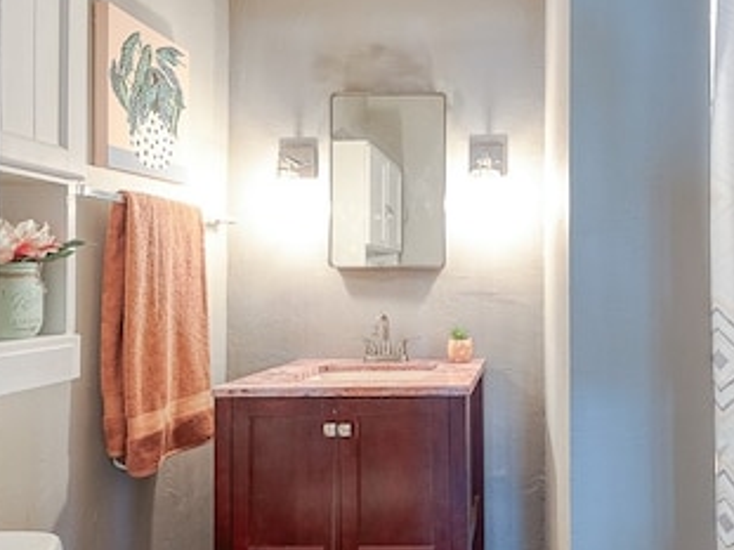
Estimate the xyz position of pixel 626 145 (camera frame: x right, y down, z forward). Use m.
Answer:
(0.40, -0.20, 0.98)

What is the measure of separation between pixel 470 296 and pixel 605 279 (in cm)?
152

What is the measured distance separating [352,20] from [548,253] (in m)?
1.20

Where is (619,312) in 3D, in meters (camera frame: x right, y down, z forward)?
(0.39, 0.06, 0.99)

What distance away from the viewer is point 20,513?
173 cm

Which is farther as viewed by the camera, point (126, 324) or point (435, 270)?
point (435, 270)

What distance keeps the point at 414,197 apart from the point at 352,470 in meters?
1.09

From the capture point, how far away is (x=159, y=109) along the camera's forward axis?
2224mm

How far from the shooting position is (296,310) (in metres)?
2.68

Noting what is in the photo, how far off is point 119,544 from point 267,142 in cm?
141

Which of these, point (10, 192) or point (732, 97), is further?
point (10, 192)

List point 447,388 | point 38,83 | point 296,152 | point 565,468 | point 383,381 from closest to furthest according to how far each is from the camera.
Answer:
point 565,468 → point 38,83 → point 447,388 → point 383,381 → point 296,152

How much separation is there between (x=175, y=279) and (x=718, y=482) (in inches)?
64.7

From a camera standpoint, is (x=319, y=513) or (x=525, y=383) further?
(x=525, y=383)

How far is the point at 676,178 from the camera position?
96cm

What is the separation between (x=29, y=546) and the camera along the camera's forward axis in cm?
143

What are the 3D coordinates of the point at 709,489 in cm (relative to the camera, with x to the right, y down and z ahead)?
(51, 32, 95)

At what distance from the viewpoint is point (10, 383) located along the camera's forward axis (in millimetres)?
1299

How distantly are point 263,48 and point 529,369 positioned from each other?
155 centimetres

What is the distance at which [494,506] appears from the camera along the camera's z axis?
2469 millimetres

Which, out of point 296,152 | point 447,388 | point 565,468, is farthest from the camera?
point 296,152

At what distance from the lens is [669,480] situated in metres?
0.96

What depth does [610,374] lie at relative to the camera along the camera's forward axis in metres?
0.99
